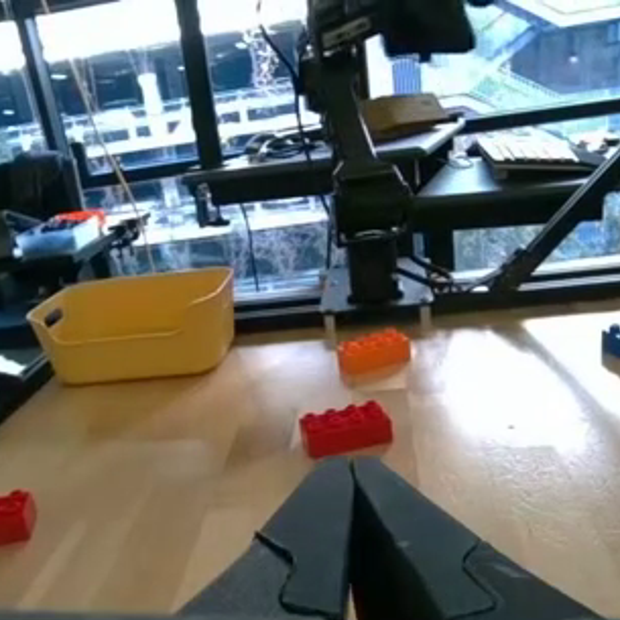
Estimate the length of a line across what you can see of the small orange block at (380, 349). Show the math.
Actual size ≈ 7.2 cm
Edge pixels: (338, 360), (409, 342)
Size in pixels = sqrt((409 - 338)^2 + (360 - 342)^2) = 73 px
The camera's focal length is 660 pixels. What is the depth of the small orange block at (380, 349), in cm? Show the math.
Depth = focal length * actual size / size in pixels = 660 * 7.2 / 73 = 65.1 cm
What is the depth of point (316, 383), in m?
0.623
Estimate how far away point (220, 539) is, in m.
0.416
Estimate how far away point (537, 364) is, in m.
0.593
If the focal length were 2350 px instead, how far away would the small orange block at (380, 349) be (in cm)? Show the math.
Depth = focal length * actual size / size in pixels = 2350 * 7.2 / 73 = 231.8 cm
